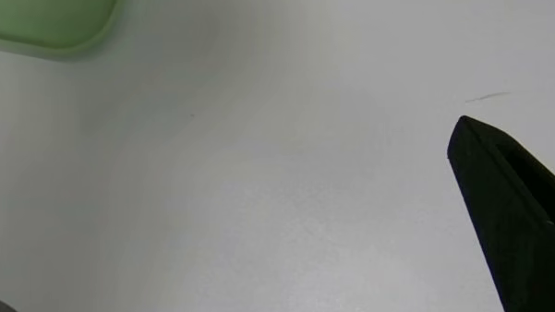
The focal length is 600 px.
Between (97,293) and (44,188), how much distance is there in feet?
0.218

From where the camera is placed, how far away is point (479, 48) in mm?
337

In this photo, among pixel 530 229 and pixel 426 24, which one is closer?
pixel 530 229

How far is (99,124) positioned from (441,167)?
0.610ft

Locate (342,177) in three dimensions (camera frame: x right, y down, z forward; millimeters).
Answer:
(33, 12, 334)

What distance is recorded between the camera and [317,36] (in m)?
0.330

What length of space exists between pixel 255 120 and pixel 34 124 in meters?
0.124

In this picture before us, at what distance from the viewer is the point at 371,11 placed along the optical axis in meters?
0.332

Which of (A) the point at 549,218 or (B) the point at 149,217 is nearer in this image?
(A) the point at 549,218

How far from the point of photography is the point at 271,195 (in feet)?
1.088

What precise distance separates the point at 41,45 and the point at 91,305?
15.0cm

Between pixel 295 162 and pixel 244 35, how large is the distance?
74 mm

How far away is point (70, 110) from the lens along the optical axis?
32.2 centimetres

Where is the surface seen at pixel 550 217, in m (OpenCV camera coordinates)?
(0.040, 0.009, 0.099)

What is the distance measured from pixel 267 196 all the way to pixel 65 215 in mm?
114

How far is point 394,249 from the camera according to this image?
1.107 feet

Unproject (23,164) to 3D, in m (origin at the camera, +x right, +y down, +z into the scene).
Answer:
(-0.144, 0.005, 0.321)

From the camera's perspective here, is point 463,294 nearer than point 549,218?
No

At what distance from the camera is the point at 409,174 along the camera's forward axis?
336 mm

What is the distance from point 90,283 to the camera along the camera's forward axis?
12.85 inches

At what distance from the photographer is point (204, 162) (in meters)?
0.328
